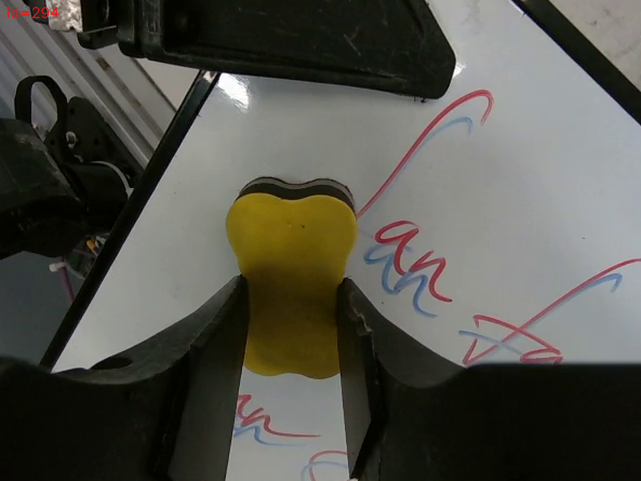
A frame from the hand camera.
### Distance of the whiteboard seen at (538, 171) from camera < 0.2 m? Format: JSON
{"estimate": true}

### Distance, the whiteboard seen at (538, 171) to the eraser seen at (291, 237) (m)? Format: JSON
{"estimate_m": 0.080}

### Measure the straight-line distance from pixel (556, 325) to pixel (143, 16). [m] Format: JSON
{"estimate_m": 0.168}

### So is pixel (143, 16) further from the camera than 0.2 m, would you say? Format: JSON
{"estimate": false}

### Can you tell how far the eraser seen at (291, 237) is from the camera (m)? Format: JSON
{"estimate_m": 0.130}

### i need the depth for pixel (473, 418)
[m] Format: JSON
{"estimate_m": 0.036}

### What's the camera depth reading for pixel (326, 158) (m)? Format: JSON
{"estimate_m": 0.138}

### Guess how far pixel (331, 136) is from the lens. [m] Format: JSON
{"estimate_m": 0.134}

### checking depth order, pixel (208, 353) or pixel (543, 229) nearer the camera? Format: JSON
{"estimate": "pixel (208, 353)"}

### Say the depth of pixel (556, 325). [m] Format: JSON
{"estimate_m": 0.162}

